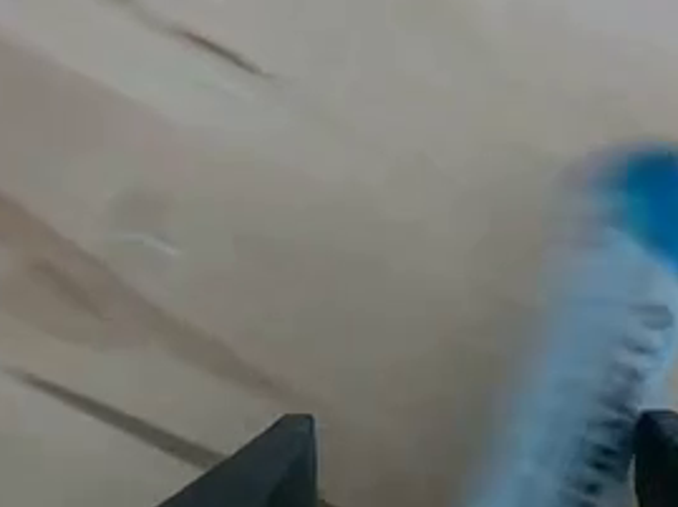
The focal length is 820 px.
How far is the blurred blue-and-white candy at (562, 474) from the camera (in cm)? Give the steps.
True span ≈ 2.0 cm
Opposite edges: (486, 445), (625, 498)
Span in pixels = √((625 − 486)² + (498 − 445)²) = 149 px
Distance = focal length × true span / span in pixels = 820 × 2.0 / 149 = 11.0 cm
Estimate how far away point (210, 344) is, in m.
0.12
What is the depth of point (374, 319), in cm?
12.1
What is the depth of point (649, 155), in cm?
12.5
